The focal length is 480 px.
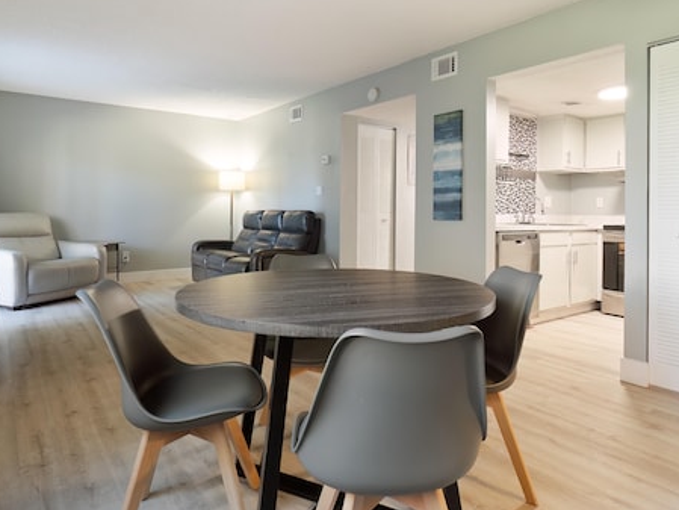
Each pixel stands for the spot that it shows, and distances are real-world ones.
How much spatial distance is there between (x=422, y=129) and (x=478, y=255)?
122cm

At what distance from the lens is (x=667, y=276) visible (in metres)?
2.64

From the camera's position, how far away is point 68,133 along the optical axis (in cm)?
612

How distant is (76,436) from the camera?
7.10ft

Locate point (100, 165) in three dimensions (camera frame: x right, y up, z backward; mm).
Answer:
(-3101, 1168, -6352)

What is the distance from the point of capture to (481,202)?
368cm

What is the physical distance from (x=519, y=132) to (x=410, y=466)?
484 centimetres

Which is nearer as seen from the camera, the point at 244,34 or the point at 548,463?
the point at 548,463

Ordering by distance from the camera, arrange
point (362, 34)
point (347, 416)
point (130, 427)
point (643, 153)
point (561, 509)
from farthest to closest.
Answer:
1. point (362, 34)
2. point (643, 153)
3. point (130, 427)
4. point (561, 509)
5. point (347, 416)

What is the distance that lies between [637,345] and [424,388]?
2.46 m

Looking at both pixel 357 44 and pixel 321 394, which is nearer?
pixel 321 394

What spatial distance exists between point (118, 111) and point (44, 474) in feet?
18.4

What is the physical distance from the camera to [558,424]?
225cm

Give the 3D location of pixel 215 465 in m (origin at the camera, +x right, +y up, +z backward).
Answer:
(-0.48, -0.82, -1.93)

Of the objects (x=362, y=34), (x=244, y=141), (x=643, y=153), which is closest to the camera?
(x=643, y=153)

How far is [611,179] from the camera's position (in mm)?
5276

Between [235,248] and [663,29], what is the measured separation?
4.97 meters

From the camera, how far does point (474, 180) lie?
12.2ft

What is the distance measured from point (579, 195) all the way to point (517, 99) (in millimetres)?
1694

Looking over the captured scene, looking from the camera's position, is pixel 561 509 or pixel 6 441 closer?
pixel 561 509

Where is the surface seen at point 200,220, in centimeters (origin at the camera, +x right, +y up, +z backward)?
(-205, 52, -719)

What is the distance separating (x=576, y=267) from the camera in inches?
183

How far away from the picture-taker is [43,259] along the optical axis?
549 cm
